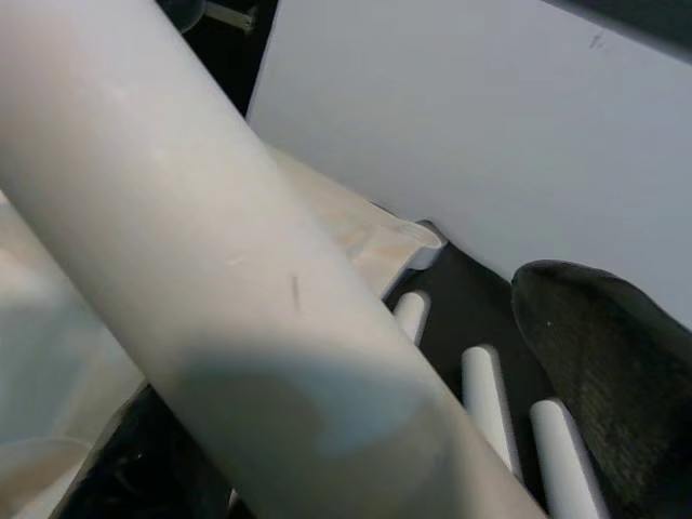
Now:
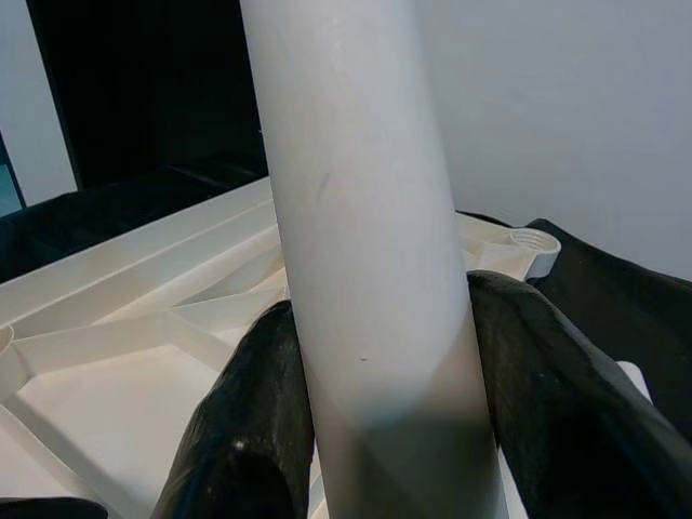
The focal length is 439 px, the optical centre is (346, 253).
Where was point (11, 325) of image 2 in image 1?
out of view
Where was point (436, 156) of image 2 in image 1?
moved
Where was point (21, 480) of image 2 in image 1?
out of view
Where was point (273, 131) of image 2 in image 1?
moved
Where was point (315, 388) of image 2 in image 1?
moved
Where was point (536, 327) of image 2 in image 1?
on the gripper
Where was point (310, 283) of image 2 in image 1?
moved
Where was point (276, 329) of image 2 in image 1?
on the gripper
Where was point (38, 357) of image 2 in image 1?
out of view
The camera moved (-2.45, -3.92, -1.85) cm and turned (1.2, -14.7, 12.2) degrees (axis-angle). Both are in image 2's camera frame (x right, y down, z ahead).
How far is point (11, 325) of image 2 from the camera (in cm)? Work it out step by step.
Same point in image 1: out of view, so can't triangulate
Estimated depth ~ 30.3 cm
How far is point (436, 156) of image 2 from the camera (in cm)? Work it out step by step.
Same point in image 1: it moved, so can't triangulate
Estimated depth ~ 7.7 cm
